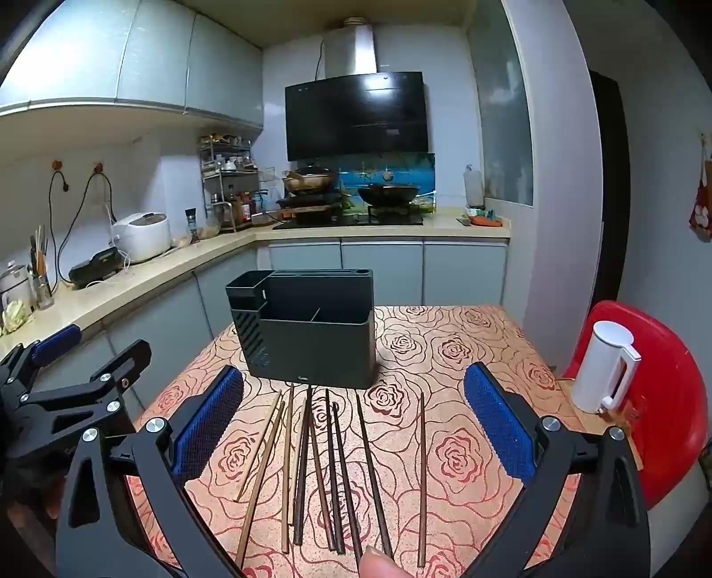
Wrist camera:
Find the distance between point (402,196) and the camera. Reply in plain English.
In this image, the depth of point (402,196) is roughly 1.28 m.

How far back from the lens is point (289,232)? Reply in plain English.
The depth of point (289,232) is 1.24 m.

Could you work out the distance between point (402,196) and point (447,272)? Reply in plain English.
The 3D distance between point (402,196) and point (447,272) comes to 0.43 m.

Camera-to-point (447,272) range? Reply in plain English.
In camera coordinates, point (447,272) has a depth of 1.16 m.

Depth to point (210,198), please. Reply in plain English.
Point (210,198) is at a depth of 1.38 m.

